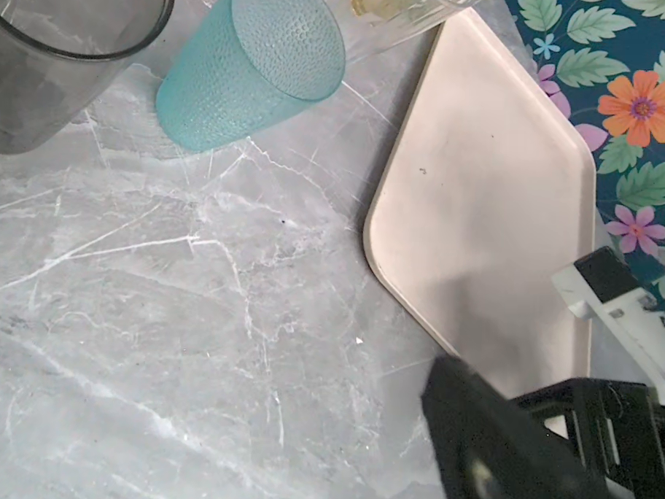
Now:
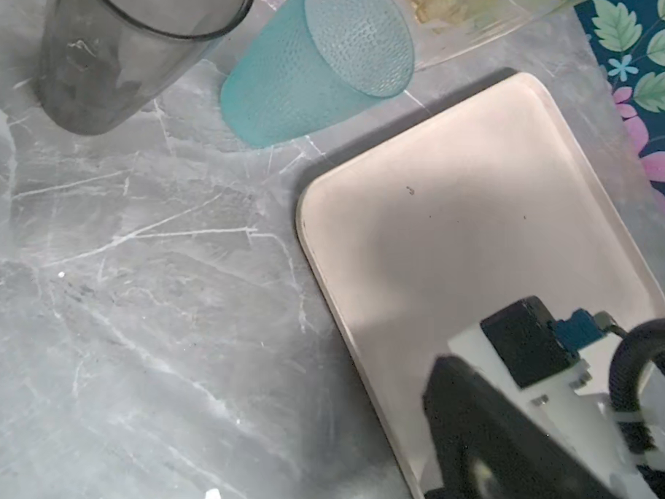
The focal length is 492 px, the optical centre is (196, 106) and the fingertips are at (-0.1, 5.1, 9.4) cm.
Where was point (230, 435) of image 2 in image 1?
[177, 453]
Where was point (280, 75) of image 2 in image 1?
[212, 80]
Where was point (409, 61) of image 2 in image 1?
[340, 60]
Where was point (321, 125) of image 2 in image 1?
[258, 128]
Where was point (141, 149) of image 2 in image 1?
[72, 164]
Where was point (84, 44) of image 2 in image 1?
out of view
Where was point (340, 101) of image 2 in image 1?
[273, 106]
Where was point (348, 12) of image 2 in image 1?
[279, 12]
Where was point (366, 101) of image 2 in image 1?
[300, 104]
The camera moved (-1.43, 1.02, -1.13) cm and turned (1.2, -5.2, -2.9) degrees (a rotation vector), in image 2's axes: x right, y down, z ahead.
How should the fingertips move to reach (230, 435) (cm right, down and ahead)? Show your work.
In image 1: (177, 453)
Lens distortion: small
Without the rotation = (177, 453) rotated by (-1.2, 5.2, 2.9) degrees = (204, 468)
Shift in y = 468 - 435 = 33 px
Pixels from centre = 468 - 106 = 362 px
Depth = (focal length * move down - pixels from centre * move ahead) / shift = (492 * 1.02 - 362 * (-1.13)) / 33 = (501.84 - (-409.06)) / 33 = 910.9 / 33 = 27.6 cm
Right of the camera ≈ 1.9 cm
Down from the camera ≈ 17.3 cm
Offset = (right, down, depth) - fingertips = (1.9, 17.3, 27.6) - (-0.1, 5.1, 9.4) = (2.0, 12.2, 18.2) cm
Between the fingers? no
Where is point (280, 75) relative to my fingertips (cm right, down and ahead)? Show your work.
In image 1: (212, 80)
Lens distortion: small
Without the rotation = (212, 80) rotated by (-1.2, 5.2, 2.9) degrees = (258, 92)
Shift in x = 258 - 280 = -22 px
Pixels from centre = 258 - 196 = 62 px
Depth = (focal length * move right - pixels from centre * move ahead) / shift = (492 * (-1.43) - 62 * (-1.13)) / (-22) = (-703.56 - (-70.06)) / (-22) = -633.5 / (-22) = 28.8 cm
Right of the camera = (x - centre x) * depth / focal length = (280 - 196) * 28.8 / 492 = 4.9 cm
Down from the camera = (y - centre y) * depth / focal length = (75 - 106) * 28.8 / 492 = -1.8 cm
Offset = (right, down, depth) - fingertips = (4.9, -1.8, 28.8) - (-0.1, 5.1, 9.4) = (5.0, -6.9, 19.4) cm
Between the fingers? no
